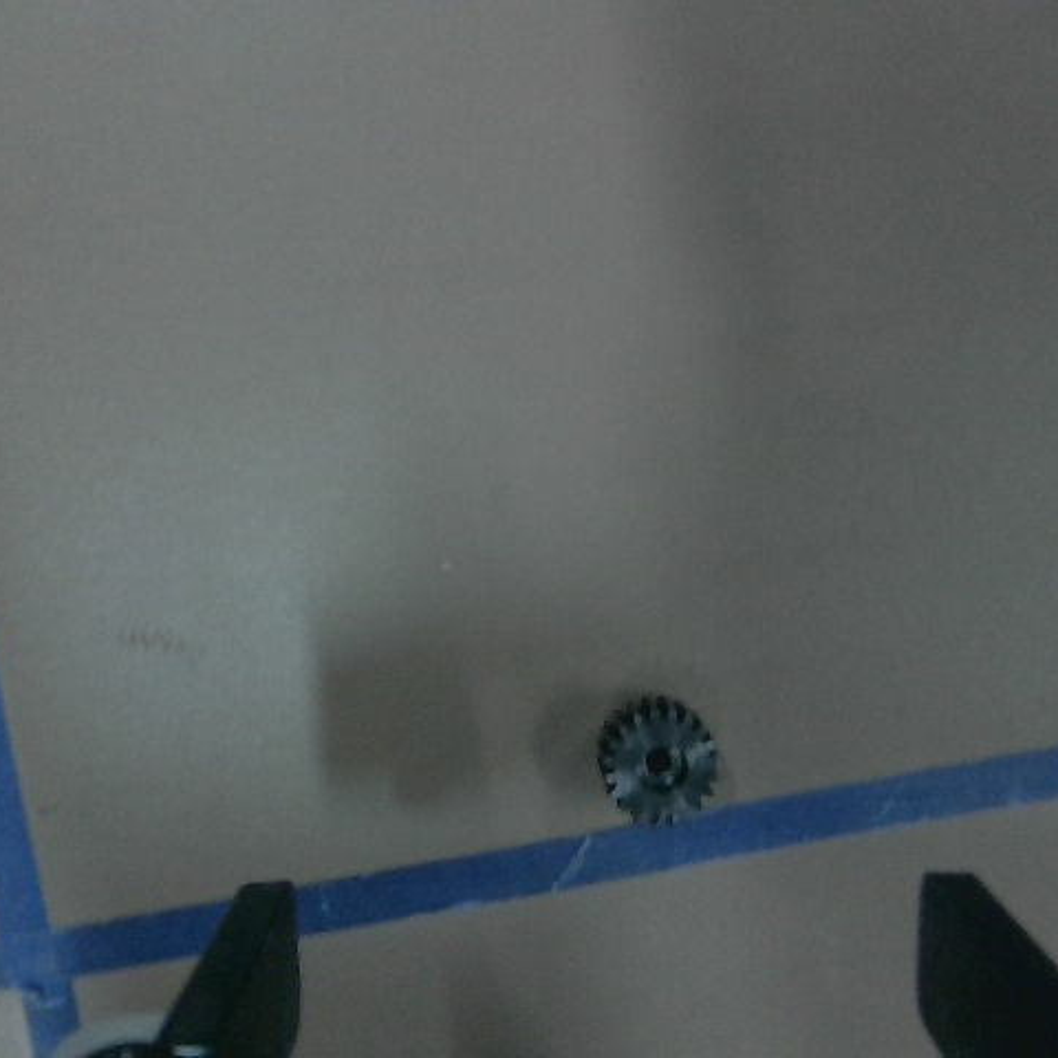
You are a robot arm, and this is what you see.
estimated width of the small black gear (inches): 0.9
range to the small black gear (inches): 7.5
